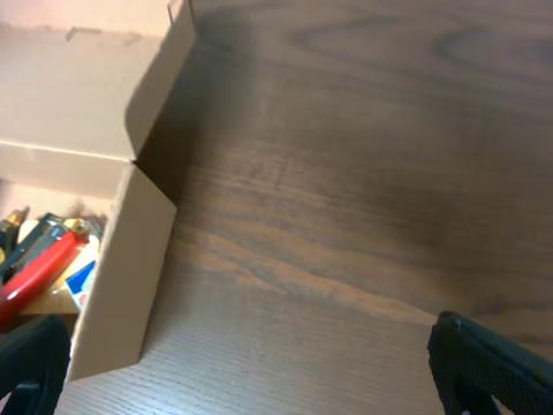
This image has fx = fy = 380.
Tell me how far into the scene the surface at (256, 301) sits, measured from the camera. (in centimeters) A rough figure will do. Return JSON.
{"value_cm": 30}
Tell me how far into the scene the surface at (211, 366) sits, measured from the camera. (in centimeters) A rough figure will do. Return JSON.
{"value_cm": 29}
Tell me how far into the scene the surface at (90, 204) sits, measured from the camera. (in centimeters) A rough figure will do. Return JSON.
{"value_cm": 33}
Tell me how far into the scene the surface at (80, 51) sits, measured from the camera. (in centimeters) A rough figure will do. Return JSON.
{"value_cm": 29}
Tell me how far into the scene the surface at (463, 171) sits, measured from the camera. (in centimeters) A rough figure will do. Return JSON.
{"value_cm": 32}
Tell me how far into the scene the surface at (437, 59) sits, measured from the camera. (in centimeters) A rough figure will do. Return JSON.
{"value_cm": 36}
